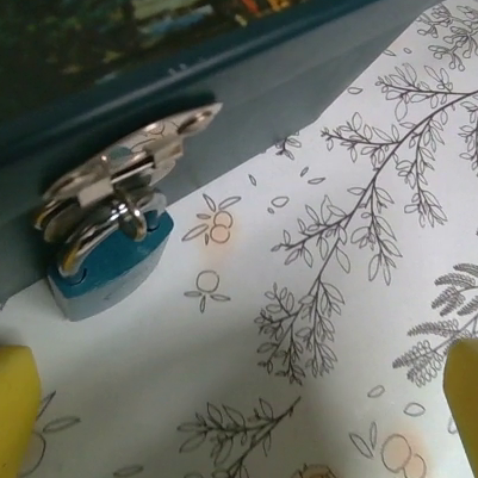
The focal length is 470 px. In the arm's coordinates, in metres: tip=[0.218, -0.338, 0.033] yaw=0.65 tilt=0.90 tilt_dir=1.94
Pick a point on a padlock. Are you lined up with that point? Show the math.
Padlock: at (111, 261)
Where the gripper would land, going straight down: (216, 366)
Error right in the image: about -0.028 m
Error up in the image: about 0.016 m
Image right, in the arm's axes = (cos(yaw), sin(yaw)) = (cos(0.65), sin(0.65)) = (0.796, 0.605)
Image up, in the arm's axes = (-sin(yaw), cos(yaw)) = (-0.605, 0.796)
Move = error right * image right + error up * image up = -0.028 * (0.796, 0.605) + 0.016 * (-0.605, 0.796) = (-0.032, -0.004) m
New position = tip + move = (0.218, -0.338) + (-0.032, -0.004) = (0.186, -0.342) m
Length of the move = sqrt((-0.032)^2 + (-0.004)^2) = 0.032 m
Lined up (within 0.02 m)? 0.032 >= 0.02, so no
